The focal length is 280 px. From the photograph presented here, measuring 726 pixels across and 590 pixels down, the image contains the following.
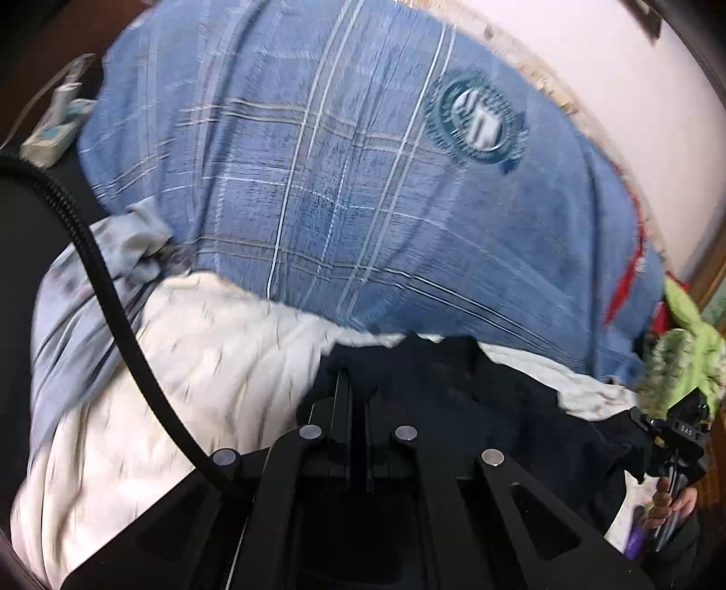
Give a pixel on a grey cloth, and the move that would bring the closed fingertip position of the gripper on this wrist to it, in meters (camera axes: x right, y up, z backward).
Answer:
[132, 241], offset (-0.251, 0.106, -0.103)

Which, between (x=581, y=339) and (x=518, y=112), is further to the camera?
(x=581, y=339)

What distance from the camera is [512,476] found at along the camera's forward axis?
2.41 inches

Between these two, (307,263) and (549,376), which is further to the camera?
(549,376)

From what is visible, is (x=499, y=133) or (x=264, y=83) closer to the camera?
(x=264, y=83)

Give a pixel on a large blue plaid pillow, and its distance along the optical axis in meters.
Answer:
[354,182], 0.300 meters

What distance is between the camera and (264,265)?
331 mm

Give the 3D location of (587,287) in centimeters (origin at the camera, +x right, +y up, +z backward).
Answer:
(45.1, 3.3, -40.7)

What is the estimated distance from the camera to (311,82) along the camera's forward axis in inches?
9.45

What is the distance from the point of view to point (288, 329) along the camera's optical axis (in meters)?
0.327

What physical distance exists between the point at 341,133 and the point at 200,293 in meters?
0.249

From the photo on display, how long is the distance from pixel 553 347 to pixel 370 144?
493 millimetres

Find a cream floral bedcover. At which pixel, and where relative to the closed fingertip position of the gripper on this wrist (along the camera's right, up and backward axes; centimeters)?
[218, 354], offset (-14.2, -1.7, -13.0)

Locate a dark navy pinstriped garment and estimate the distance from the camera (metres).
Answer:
(477, 390), 0.317 metres

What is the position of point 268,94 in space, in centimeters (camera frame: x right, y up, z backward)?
(-9.9, 23.8, -23.9)

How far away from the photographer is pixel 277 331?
1.038 feet

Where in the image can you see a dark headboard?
[27,236]

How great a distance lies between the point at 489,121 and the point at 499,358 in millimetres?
365

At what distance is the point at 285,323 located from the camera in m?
0.331

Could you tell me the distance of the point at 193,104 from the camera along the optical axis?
221mm

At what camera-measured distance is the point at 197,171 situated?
0.850 ft

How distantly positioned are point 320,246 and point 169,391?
231mm
